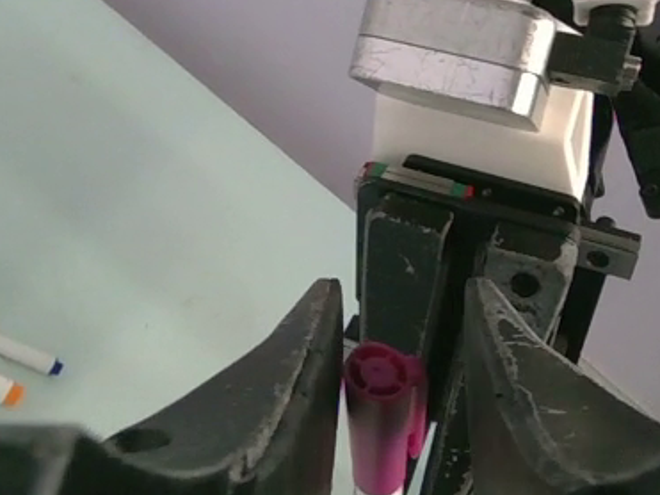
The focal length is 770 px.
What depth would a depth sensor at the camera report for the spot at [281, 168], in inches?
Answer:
Close to 26 in.
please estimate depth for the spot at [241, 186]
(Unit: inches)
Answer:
24 in or so.
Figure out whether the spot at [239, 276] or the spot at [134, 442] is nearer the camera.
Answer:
Should be the spot at [134, 442].
